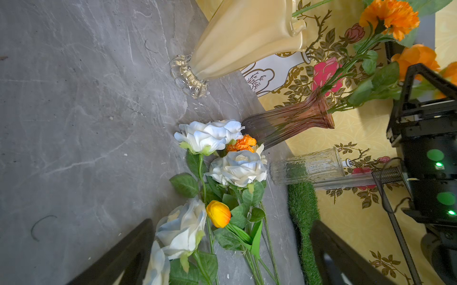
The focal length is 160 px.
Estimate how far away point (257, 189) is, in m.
0.270
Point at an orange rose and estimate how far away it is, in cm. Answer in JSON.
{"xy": [418, 54], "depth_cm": 29.5}
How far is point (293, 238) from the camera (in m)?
0.528
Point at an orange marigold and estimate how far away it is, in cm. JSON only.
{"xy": [394, 11], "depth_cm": 22.9}
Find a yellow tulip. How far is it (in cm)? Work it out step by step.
Location: (218, 211)
Edge pixels: (212, 201), (226, 225)
Size in pixels = sqrt((226 - 212)**2 + (225 - 201)**2) = 28 px
Actual size ~ 4.4 cm
Distance from the camera = focal length * actual size / size in pixels = 160 * 4.4 / 28 = 25.1 cm
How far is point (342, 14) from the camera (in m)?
0.431
